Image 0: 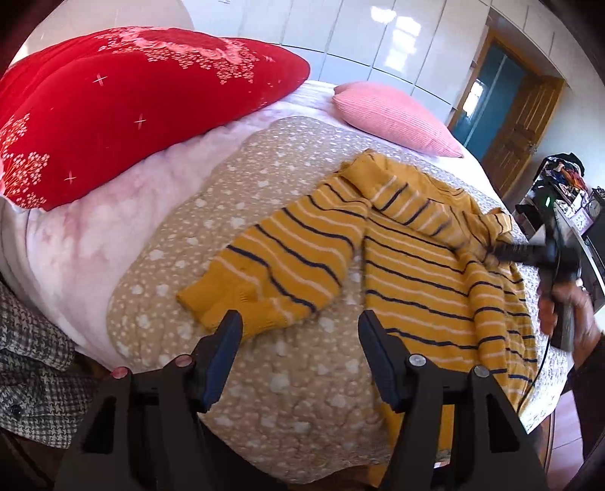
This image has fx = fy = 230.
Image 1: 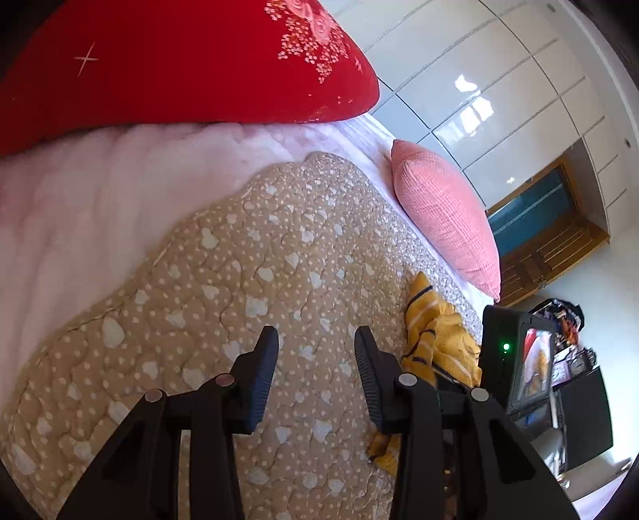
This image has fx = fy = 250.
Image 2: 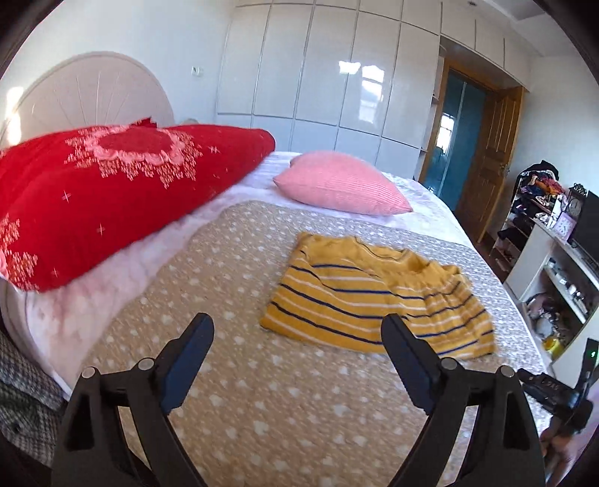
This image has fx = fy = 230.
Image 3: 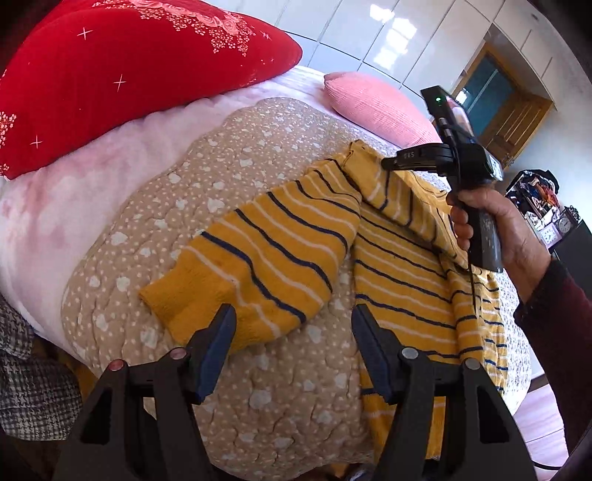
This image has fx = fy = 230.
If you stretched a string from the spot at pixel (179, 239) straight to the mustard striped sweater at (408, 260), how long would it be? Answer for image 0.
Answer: 0.263 m
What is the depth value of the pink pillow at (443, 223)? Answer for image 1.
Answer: 0.458 m
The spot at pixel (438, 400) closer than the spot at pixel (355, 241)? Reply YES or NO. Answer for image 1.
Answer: YES
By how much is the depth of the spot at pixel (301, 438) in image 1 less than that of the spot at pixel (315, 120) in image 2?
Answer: 1.810 m
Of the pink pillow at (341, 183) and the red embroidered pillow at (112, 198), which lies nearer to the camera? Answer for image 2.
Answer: the red embroidered pillow
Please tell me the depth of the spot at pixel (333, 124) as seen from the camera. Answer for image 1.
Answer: 0.543 m
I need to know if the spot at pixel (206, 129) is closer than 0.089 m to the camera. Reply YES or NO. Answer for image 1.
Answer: NO
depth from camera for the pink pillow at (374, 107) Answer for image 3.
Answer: 0.492 m
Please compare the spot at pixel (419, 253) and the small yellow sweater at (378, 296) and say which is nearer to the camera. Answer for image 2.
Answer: the small yellow sweater at (378, 296)
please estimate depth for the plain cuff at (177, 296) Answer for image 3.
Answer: 0.128 m
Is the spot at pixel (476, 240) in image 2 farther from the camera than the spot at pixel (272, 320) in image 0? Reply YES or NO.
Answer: YES
